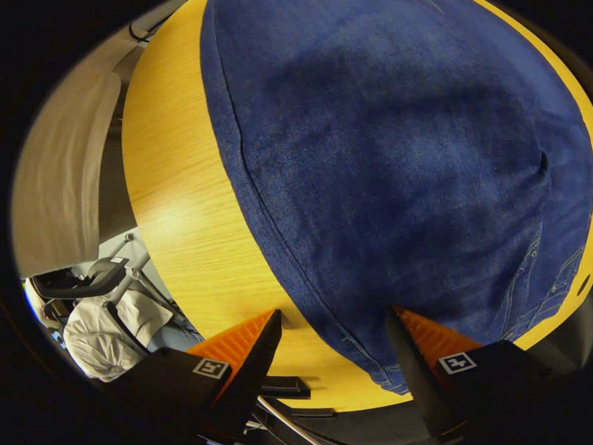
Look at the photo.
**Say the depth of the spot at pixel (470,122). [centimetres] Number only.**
7.1

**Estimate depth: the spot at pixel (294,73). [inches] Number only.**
3.3

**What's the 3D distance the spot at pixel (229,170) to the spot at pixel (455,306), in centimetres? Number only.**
16.6

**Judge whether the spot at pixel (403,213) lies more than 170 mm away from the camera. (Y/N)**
N

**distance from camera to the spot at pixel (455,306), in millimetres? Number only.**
100

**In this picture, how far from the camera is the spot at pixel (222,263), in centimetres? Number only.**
12.1

